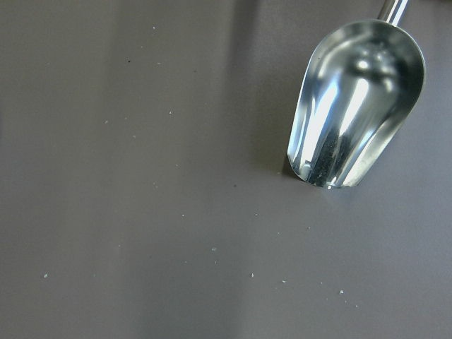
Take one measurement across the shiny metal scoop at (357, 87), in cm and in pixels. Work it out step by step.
Actual size ≈ 14.9 cm
Endpoints: (299, 177), (397, 27)
Apparent size = √((397 - 299)² + (177 - 27)²) = 179 px
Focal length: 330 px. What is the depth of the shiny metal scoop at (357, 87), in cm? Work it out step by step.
Distance from the camera = focal length · actual size / apparent size = 330 · 14.9 / 179 = 27.5 cm
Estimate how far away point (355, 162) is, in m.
0.287
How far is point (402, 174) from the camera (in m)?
0.303
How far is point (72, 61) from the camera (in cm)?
33.7
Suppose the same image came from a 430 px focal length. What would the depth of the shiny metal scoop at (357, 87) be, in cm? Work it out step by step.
Distance from the camera = focal length · actual size / apparent size = 430 · 14.9 / 179 = 35.8 cm
